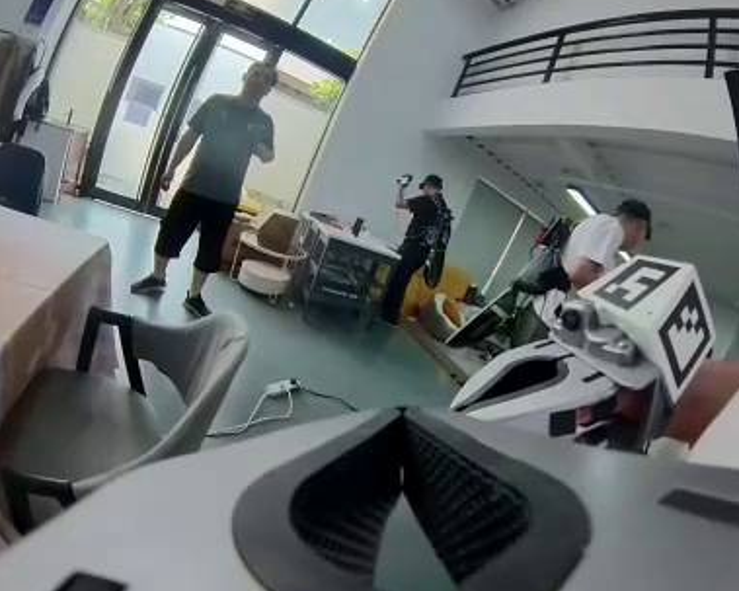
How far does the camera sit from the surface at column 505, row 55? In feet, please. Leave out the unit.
8.7
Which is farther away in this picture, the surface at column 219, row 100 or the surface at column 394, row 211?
surface at column 394, row 211
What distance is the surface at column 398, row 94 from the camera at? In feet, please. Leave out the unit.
10.8
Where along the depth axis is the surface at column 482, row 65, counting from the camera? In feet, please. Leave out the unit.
10.0
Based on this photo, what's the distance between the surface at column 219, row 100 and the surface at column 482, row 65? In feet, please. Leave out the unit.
11.2
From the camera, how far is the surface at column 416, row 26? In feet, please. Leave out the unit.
9.7
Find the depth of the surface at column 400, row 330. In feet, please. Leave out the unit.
10.9
